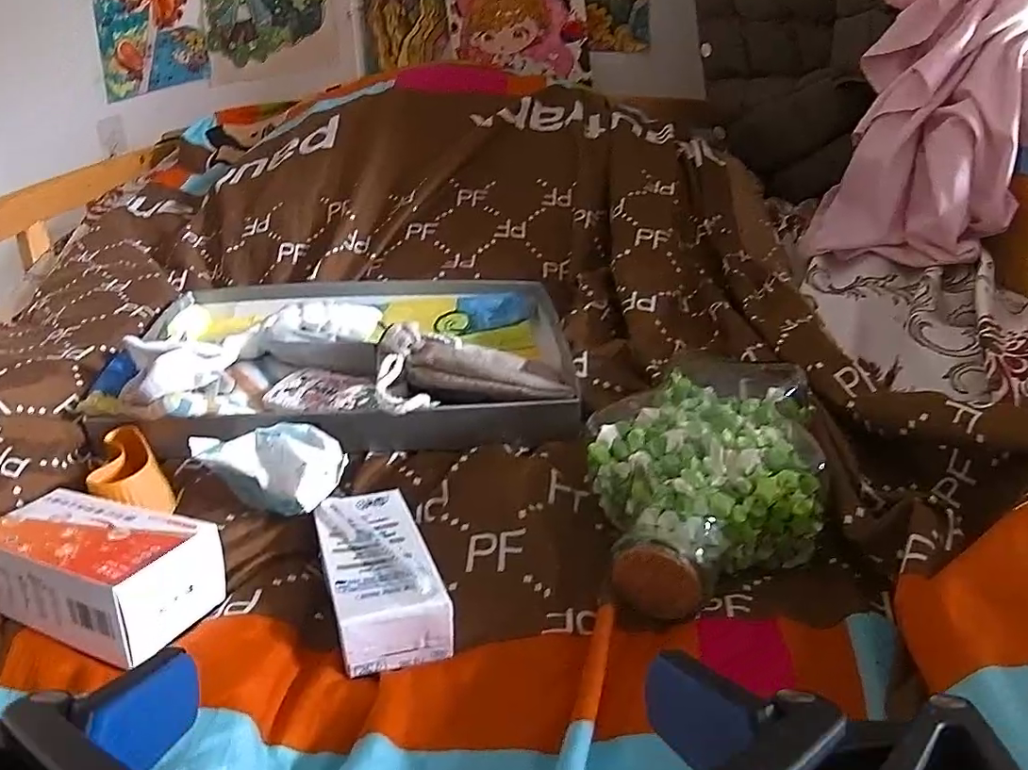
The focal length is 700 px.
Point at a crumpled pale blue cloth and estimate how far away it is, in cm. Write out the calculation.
Position in the image: (282, 464)
Edges: (226, 482), (346, 458)
Span in the image = √((346 - 226)² + (482 - 458)²) = 122 px
Actual span ≈ 7.5 cm
Distance from the camera = focal length × actual span / span in the image = 700 × 7.5 / 122 = 43.0 cm
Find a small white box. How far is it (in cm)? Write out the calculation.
Position in the image: (386, 581)
Edges: (328, 591), (437, 568)
Span in the image = √((437 - 328)² + (591 - 568)²) = 111 px
Actual span ≈ 5.3 cm
Distance from the camera = focal length × actual span / span in the image = 700 × 5.3 / 111 = 33.4 cm
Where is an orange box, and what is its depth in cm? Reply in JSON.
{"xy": [93, 577], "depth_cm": 28.5}
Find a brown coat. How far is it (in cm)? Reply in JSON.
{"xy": [791, 2], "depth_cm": 64.1}
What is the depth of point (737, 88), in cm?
77.8
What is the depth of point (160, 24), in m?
1.10
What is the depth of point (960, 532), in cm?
26.9
